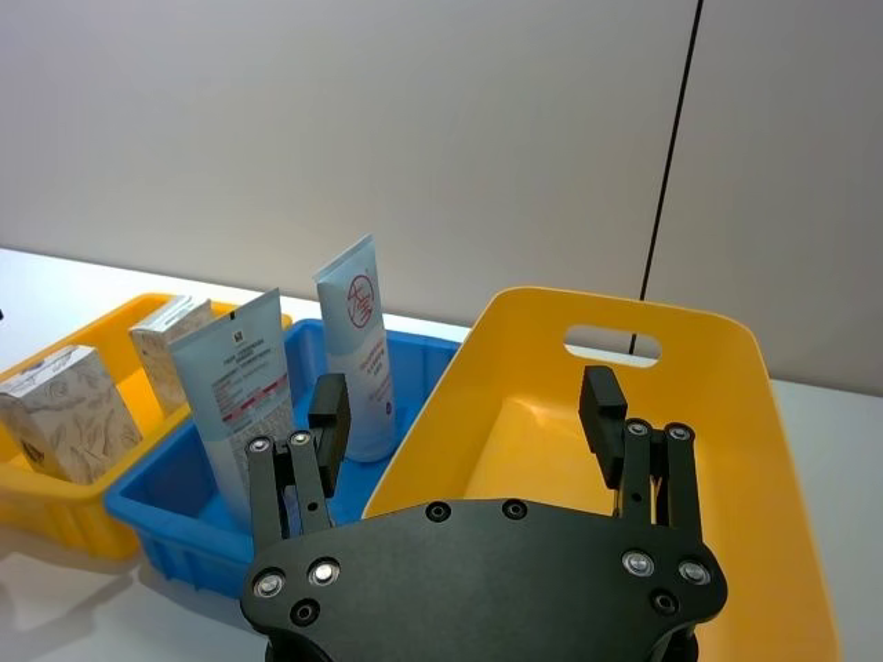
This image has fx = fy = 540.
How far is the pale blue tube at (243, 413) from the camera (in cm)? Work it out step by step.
Actual span ≈ 5.8 cm
Opposite edges: (198, 429), (290, 398)
Apparent span = sqrt((290 - 198)^2 + (429 - 398)^2) = 97 px
Depth = focal length * actual span / apparent span = 540 * 5.8 / 97 = 32.3 cm
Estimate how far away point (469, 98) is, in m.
0.487
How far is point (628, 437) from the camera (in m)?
0.154
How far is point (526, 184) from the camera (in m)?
0.515
